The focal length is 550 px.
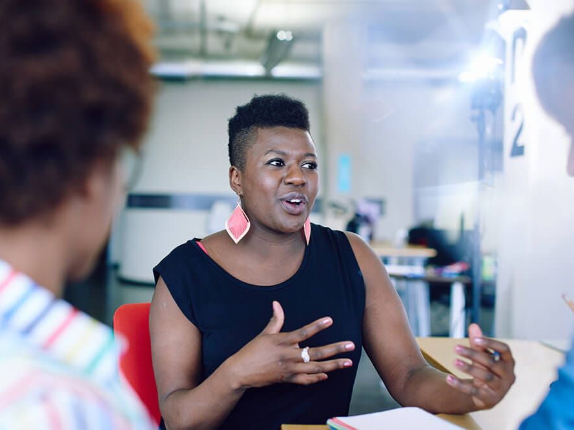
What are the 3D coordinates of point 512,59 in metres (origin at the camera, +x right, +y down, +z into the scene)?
(1.44, -1.00, 3.52)

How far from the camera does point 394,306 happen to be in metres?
1.47

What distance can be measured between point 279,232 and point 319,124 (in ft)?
20.6

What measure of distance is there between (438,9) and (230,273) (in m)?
5.65

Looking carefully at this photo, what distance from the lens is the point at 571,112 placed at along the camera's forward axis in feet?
3.22

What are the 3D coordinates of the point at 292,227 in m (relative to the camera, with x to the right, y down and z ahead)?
(0.02, 0.03, 1.43)

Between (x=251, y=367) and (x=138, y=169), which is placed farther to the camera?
(x=251, y=367)

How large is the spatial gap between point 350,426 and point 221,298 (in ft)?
1.62

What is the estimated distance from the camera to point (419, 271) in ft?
15.0

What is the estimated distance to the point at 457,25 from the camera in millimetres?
6564

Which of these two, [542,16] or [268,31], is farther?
[268,31]

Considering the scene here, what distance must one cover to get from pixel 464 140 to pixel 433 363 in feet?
24.0

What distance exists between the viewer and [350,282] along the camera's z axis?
145cm

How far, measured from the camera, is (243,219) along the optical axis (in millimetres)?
1484

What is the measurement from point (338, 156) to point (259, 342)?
589 centimetres

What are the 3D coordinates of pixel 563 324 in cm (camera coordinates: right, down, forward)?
(151, 60, 300)

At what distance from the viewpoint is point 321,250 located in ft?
4.88

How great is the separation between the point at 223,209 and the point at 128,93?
6.74 meters

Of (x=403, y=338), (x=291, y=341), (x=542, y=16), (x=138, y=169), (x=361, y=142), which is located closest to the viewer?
(x=138, y=169)

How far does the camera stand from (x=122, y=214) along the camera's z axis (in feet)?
27.1

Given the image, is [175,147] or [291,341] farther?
[175,147]

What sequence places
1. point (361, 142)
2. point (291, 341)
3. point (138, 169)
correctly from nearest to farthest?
point (138, 169) < point (291, 341) < point (361, 142)

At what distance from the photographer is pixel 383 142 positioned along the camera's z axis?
8398 mm
